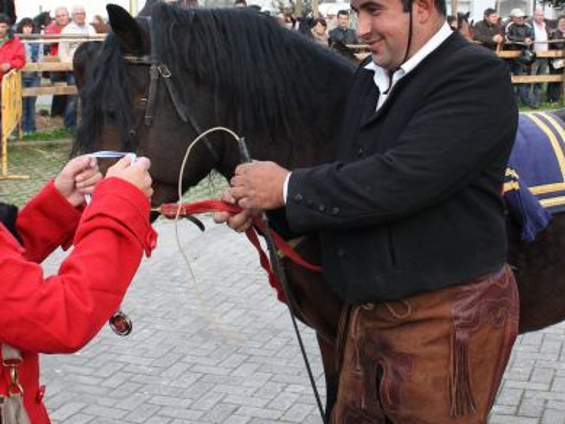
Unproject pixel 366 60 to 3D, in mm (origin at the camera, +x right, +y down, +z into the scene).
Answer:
(280, -505, 3077)

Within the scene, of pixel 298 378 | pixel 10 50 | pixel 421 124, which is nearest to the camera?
pixel 421 124

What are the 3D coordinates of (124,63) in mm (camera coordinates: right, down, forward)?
(-525, -493, 3056)

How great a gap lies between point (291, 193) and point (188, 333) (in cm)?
412

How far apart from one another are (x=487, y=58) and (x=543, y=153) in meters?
1.10

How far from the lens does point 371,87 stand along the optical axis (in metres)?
2.83

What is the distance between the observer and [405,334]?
8.48ft

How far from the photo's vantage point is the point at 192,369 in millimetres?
5776

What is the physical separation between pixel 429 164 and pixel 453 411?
713 millimetres

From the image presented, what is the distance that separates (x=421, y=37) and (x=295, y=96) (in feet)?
2.38

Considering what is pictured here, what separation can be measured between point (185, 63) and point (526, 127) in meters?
1.39

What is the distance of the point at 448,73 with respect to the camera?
8.00ft

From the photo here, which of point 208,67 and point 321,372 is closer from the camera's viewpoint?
point 208,67

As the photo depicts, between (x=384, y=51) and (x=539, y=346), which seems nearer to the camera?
(x=384, y=51)

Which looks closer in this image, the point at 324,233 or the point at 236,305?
the point at 324,233

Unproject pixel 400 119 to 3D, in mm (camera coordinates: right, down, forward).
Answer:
(322, -252, 2534)

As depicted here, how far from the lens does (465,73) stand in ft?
7.98

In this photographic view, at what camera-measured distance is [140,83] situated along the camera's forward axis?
10.00ft

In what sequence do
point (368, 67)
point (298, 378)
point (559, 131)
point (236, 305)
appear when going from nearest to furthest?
1. point (368, 67)
2. point (559, 131)
3. point (298, 378)
4. point (236, 305)

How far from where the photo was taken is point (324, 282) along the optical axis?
3105 mm

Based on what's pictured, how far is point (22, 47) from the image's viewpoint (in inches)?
517

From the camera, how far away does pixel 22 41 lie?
1440cm

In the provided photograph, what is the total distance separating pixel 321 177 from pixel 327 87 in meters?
0.83
